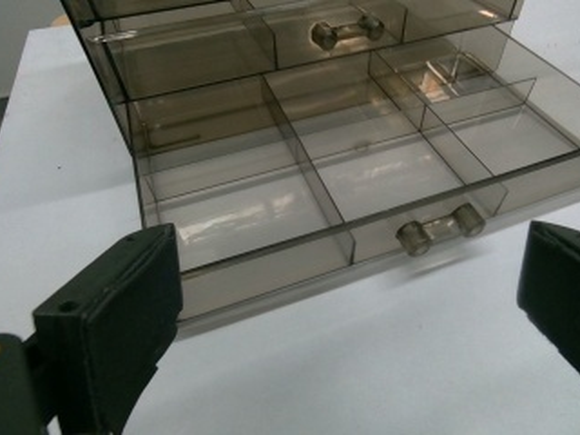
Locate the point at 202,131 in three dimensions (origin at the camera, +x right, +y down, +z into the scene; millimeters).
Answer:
(-47, -46, 214)

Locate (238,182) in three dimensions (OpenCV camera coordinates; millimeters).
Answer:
(-26, -18, 199)

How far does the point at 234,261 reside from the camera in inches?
5.16

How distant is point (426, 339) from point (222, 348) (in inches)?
2.95

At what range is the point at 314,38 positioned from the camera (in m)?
0.190

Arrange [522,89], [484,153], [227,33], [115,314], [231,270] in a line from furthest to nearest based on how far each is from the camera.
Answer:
1. [522,89]
2. [484,153]
3. [227,33]
4. [231,270]
5. [115,314]

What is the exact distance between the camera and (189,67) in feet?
0.602

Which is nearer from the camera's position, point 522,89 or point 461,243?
point 461,243

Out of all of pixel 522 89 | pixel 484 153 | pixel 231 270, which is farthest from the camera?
pixel 522 89

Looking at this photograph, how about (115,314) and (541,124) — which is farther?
(541,124)

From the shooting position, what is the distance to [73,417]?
0.193 feet

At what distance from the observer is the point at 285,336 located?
146 millimetres

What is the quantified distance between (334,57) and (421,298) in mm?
128

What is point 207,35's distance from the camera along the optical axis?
0.580ft

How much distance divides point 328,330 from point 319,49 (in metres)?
0.135

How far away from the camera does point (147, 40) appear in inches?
6.74

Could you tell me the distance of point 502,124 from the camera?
21.9 centimetres

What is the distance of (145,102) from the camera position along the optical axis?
0.192 meters

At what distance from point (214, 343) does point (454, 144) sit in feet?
0.478

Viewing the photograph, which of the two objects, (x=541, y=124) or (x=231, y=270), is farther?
(x=541, y=124)

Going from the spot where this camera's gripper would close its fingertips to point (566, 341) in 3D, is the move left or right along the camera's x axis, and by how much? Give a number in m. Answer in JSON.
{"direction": "right", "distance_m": 0.041}

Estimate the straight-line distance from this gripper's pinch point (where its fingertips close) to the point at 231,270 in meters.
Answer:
0.041

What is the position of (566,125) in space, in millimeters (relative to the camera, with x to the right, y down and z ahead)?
(153, -51, 210)

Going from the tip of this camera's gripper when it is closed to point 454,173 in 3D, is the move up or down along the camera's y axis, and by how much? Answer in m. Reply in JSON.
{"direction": "up", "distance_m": 0.030}

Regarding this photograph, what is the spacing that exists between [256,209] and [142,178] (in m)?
0.059

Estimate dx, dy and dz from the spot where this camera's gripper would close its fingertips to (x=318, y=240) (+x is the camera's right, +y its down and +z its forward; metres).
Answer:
(-0.005, 0.000, 0.025)

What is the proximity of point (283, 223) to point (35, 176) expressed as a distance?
0.136 meters
